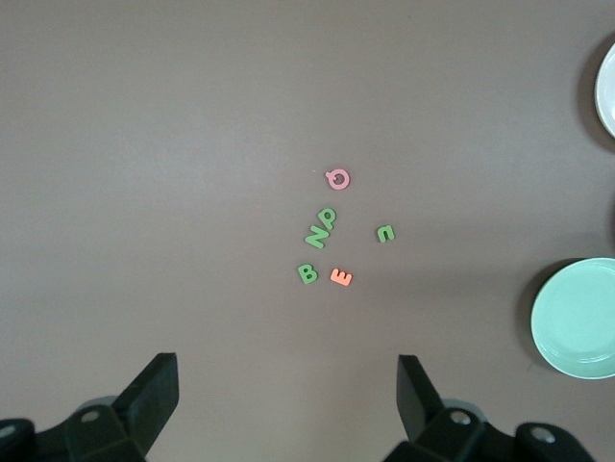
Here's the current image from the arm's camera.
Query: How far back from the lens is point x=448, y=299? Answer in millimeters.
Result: 621mm
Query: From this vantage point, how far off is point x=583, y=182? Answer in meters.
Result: 0.587m
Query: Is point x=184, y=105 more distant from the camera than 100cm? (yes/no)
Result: no
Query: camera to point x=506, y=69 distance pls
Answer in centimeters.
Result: 57.2cm
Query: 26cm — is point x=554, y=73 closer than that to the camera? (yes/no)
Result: no
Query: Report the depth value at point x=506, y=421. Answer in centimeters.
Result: 64.2cm
